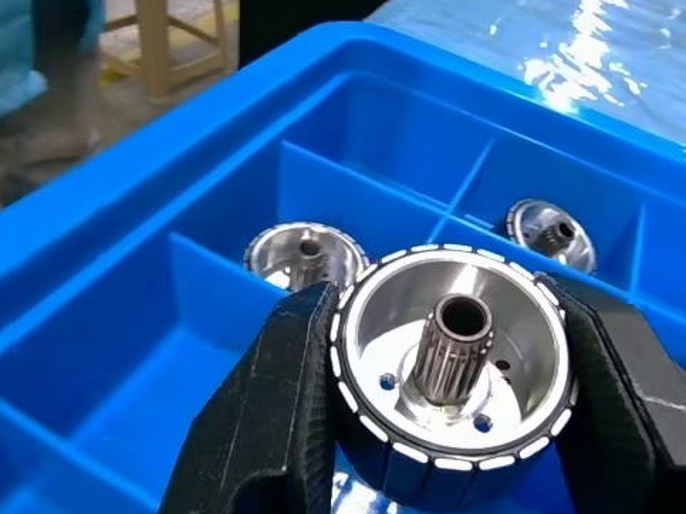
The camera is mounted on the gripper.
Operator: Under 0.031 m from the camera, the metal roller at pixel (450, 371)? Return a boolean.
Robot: false
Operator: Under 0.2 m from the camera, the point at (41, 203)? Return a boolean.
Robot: true
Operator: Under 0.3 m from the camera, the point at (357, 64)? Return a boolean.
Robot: true
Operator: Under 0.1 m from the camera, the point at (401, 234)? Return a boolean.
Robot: false
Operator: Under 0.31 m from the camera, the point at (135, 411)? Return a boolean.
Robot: true
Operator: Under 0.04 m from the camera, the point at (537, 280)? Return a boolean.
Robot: false
